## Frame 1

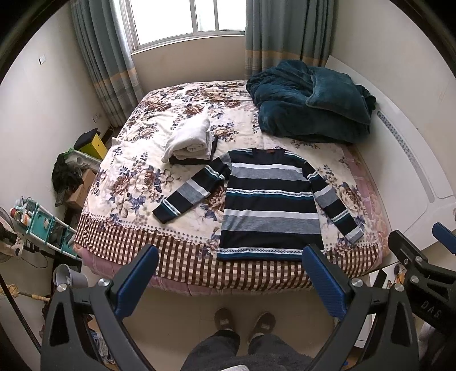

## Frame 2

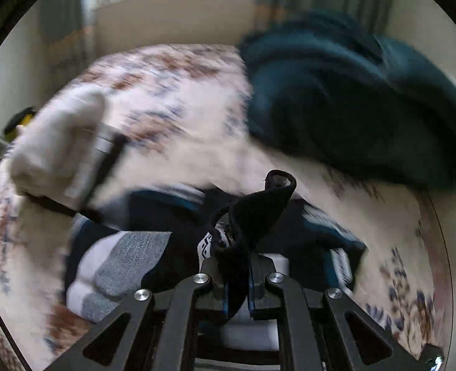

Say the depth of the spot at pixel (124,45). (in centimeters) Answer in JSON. {"result_cm": 111.7}
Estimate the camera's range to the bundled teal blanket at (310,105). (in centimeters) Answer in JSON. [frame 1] {"result_cm": 84.4}
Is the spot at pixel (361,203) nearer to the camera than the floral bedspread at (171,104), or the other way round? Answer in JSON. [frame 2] {"result": "spot at pixel (361,203)"}
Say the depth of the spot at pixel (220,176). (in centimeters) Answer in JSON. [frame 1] {"result_cm": 87.3}
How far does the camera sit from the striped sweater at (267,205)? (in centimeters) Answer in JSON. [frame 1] {"result_cm": 77.3}
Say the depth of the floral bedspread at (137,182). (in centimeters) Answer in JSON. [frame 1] {"result_cm": 89.6}
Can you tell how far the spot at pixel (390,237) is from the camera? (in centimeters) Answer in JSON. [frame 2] {"result_cm": 29.2}
